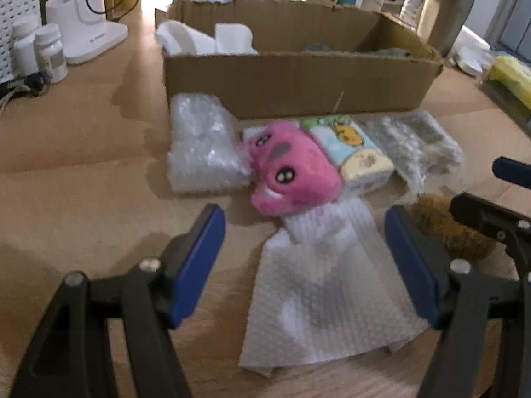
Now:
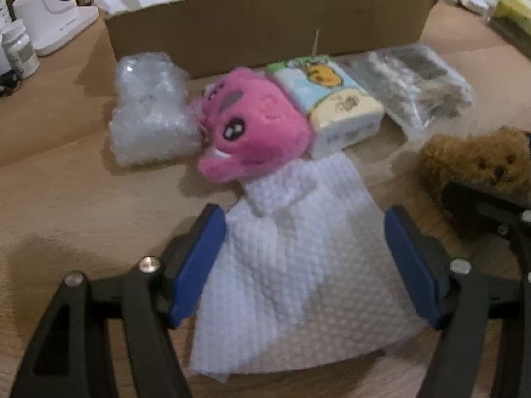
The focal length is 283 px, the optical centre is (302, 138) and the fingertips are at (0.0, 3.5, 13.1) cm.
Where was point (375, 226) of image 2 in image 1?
[384, 256]
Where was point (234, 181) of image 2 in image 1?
[278, 215]
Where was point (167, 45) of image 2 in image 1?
[218, 89]
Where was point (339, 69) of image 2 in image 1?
[360, 130]
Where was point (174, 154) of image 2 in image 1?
[225, 188]
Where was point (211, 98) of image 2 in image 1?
[259, 145]
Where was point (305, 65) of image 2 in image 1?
[333, 124]
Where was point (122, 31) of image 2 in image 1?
[179, 70]
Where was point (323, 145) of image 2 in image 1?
[347, 192]
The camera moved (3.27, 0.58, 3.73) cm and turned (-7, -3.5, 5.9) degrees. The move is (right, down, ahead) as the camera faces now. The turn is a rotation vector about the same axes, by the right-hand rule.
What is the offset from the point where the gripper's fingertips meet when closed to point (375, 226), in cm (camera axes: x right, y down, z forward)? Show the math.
Match in image 1: (384, 256)
Lens distortion: too large to triangulate
Estimated depth ≈ 13.2 cm
Right of the camera ≈ 3.6 cm
Down from the camera ≈ 4.4 cm
From the fingertips = (right, down, depth) − fingertips = (3.6, 4.4, 13.2) − (0.0, 3.5, 13.1) = (3.6, 0.9, 0.1) cm
Between the fingers? maybe
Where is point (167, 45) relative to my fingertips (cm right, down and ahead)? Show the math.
Match in image 1: (218, 89)
Lens distortion: too large to triangulate
Estimated depth ≈ 16.2 cm
Right of the camera ≈ -8.8 cm
Down from the camera ≈ -6.1 cm
From the fingertips = (right, down, depth) − fingertips = (-8.8, -6.1, 16.2) − (0.0, 3.5, 13.1) = (-8.8, -9.6, 3.1) cm
Between the fingers? no
